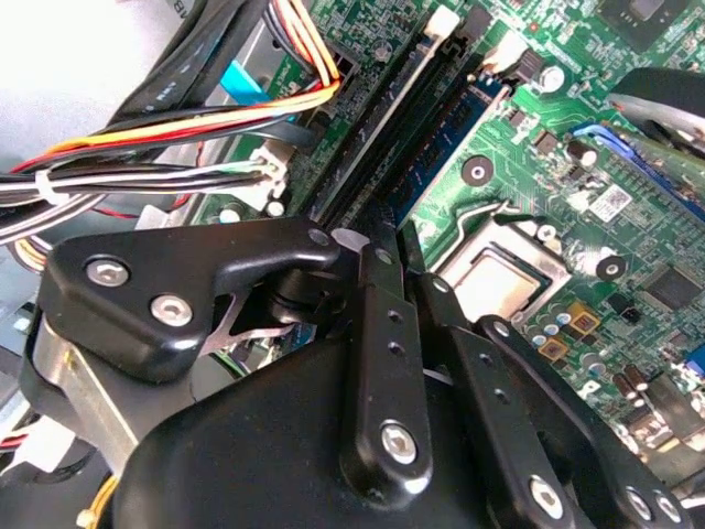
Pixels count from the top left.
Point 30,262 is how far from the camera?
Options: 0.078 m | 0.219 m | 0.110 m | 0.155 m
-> 0.155 m
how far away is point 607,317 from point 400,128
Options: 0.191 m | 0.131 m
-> 0.131 m
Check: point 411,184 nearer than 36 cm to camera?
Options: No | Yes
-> Yes
